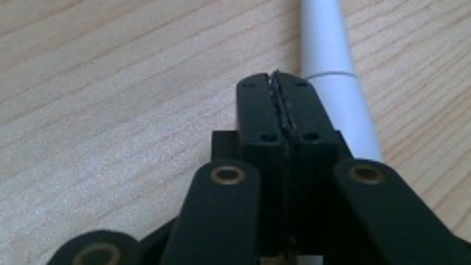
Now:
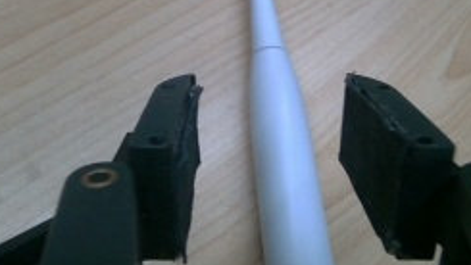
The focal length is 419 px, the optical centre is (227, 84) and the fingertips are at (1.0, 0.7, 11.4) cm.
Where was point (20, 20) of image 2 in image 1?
out of view
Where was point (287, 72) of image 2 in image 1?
[363, 114]
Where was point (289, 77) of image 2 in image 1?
[366, 124]
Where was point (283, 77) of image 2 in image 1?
[357, 124]
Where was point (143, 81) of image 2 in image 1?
[138, 103]
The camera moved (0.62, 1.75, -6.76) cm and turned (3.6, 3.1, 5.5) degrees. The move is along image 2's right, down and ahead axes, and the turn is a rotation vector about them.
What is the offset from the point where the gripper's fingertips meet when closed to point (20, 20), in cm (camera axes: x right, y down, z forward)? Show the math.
In image 1: out of view, so can't triangulate
Depth ≈ 19.5 cm
Right of the camera = (x - centre x) · depth / focal length = (20 - 227) · 19.5 / 419 = -9.6 cm
Down from the camera = (y - centre y) · depth / focal length = (20 - 84) · 19.5 / 419 = -3.0 cm
From the fingertips = (right, down, depth) - fingertips = (-9.6, -3.0, 19.5) - (1.0, 0.7, 11.4) = (-10.6, -3.7, 8.1) cm
Between the fingers? no
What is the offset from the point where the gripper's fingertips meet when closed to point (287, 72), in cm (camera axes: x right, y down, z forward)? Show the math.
In image 1: (363, 114)
Lens distortion: small
Without the rotation = (363, 114) rotated by (-3.6, -3.1, -5.5) degrees = (343, 128)
Parallax in x = 343 - 287 = 56 px
Pixels from centre = 343 - 227 = 116 px
Depth = (focal length · move right - pixels from centre · move ahead) / parallax = (419 · 0.62 - 116 · (-6.76)) / 56 = (259.78 - (-784.16)) / 56 = 1043.94 / 56 = 18.6 cm
Right of the camera = (x - centre x) · depth / focal length = (287 - 227) · 18.6 / 419 = 2.7 cm
Down from the camera = (y - centre y) · depth / focal length = (72 - 84) · 18.6 / 419 = -0.5 cm
From the fingertips = (right, down, depth) - fingertips = (2.7, -0.5, 18.6) - (1.0, 0.7, 11.4) = (1.7, -1.2, 7.2) cm
Between the fingers? no
